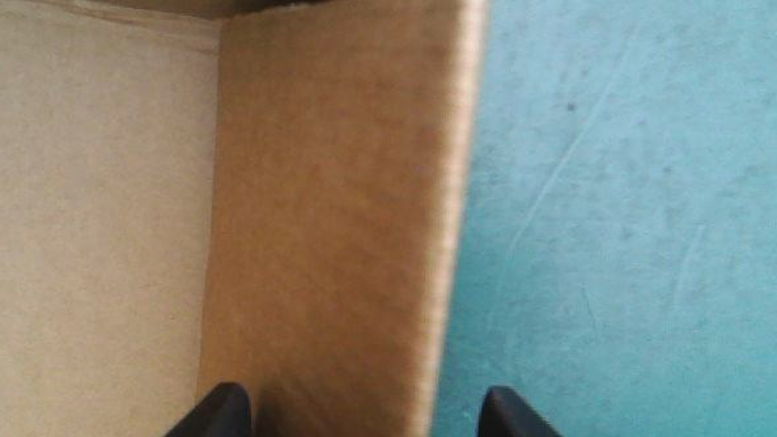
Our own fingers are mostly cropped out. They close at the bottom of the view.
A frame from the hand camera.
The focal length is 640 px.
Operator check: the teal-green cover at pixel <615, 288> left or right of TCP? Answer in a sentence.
In this image, the teal-green cover at pixel <615, 288> sits on the gripper's right.
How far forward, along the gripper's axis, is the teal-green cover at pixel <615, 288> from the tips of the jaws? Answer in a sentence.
The along-axis distance from the fingertips to the teal-green cover at pixel <615, 288> works out to 2.5 inches.
